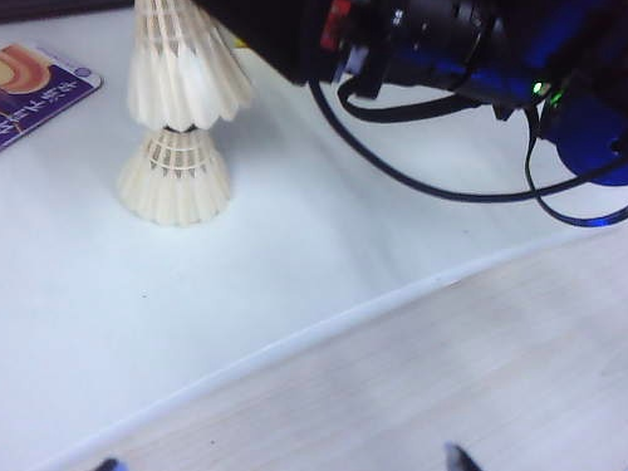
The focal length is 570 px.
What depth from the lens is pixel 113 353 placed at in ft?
0.957

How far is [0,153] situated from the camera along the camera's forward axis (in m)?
0.356

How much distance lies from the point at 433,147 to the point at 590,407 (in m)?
0.219

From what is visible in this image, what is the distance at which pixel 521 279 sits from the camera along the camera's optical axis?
1.481ft

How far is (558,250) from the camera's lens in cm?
47.8

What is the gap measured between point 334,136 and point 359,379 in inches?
7.00

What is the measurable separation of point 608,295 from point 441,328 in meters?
0.159

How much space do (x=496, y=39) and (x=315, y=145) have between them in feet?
0.591

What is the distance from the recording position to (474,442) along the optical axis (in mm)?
358

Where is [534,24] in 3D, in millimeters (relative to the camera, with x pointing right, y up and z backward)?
(96, 92, -247)

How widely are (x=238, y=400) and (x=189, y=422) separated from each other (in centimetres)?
3.1

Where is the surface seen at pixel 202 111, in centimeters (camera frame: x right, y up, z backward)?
(-5.5, 6.2, -28.8)

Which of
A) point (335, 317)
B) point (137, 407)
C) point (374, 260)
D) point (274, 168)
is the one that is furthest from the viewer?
point (274, 168)

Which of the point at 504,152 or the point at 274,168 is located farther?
the point at 504,152

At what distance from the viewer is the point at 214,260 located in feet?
1.105

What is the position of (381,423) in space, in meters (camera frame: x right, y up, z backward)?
(0.042, -0.118, -0.354)

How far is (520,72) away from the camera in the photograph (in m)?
0.268

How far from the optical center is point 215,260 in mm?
337

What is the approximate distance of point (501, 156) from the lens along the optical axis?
44.9cm

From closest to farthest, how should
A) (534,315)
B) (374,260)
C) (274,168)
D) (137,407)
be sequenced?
(137,407)
(374,260)
(274,168)
(534,315)

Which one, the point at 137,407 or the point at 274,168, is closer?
the point at 137,407

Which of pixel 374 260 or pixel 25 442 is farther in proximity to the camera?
pixel 374 260

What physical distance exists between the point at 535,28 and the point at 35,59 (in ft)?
1.086
